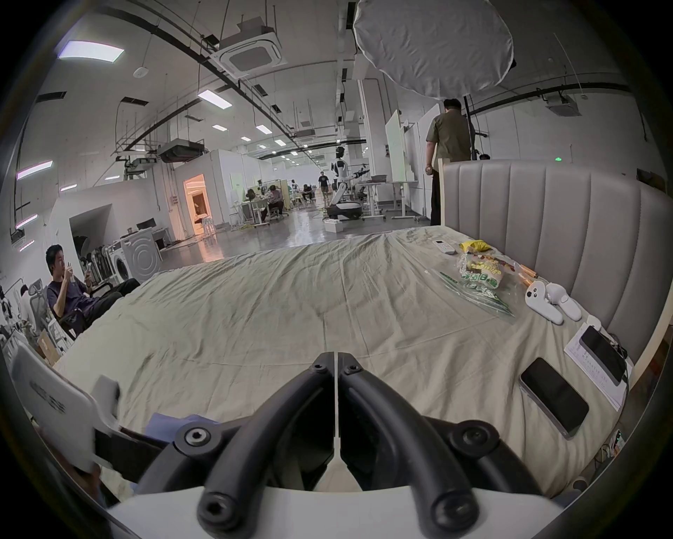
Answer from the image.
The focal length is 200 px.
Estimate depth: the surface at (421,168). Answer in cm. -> 295.4
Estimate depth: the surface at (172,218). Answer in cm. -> 515.9
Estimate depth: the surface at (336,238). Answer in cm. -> 290.7
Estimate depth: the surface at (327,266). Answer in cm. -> 71.5
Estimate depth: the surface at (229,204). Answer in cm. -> 585.3
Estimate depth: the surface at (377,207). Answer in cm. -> 448.3
